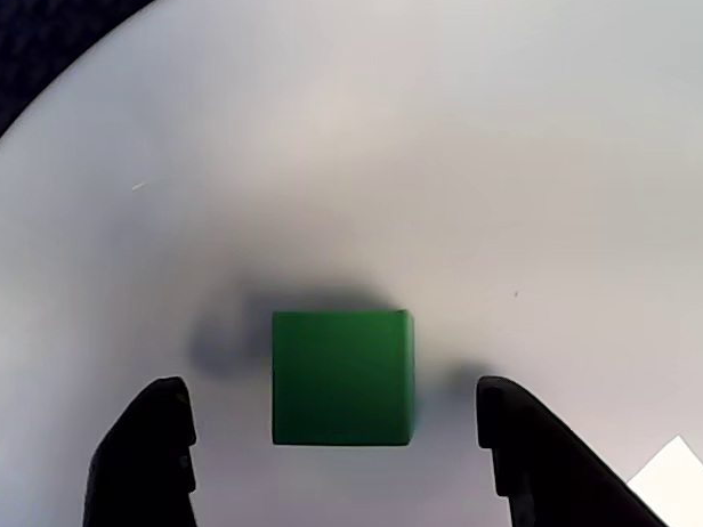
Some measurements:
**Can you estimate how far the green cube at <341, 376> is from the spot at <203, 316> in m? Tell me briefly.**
I'd say 0.035 meters.

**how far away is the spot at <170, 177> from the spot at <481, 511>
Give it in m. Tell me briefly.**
It comes to 0.085 meters.

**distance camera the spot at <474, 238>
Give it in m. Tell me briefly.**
0.110 meters.

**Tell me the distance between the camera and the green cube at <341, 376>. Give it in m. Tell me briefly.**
The green cube at <341, 376> sits about 0.089 meters away.

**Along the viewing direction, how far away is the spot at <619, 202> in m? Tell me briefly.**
It's about 0.109 meters away.

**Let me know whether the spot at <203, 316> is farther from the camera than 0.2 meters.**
No.

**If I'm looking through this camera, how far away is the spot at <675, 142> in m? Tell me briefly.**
0.109 meters from the camera.

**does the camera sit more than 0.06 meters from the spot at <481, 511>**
Yes.

